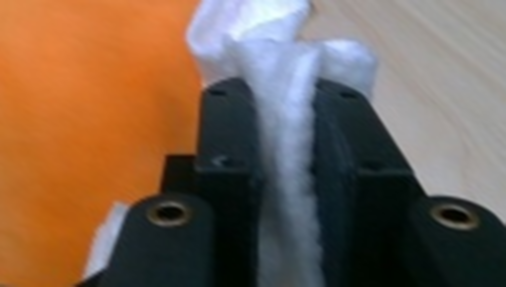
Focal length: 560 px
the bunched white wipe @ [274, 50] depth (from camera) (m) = 0.103
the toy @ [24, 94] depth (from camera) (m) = 0.117
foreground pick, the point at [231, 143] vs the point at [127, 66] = point at [231, 143]
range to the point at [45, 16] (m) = 0.120
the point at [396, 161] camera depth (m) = 0.075
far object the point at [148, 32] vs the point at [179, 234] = point at [148, 32]
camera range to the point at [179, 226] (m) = 0.067
